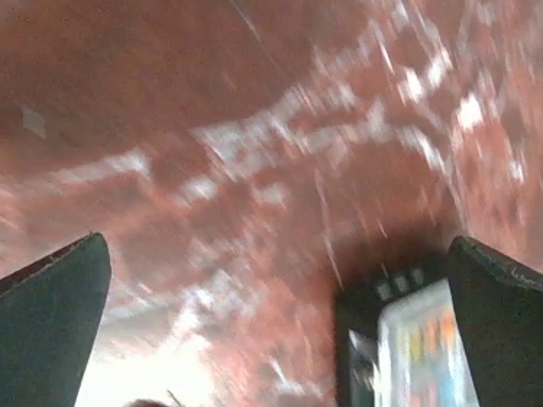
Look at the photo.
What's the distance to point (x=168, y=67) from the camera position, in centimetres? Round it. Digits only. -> 21
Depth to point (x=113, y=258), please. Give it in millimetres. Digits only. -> 208
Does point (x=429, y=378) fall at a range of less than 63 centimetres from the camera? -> Yep
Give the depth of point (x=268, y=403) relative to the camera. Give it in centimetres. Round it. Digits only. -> 27
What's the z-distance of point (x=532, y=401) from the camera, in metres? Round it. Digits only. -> 0.10
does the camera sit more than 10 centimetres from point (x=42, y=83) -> Yep
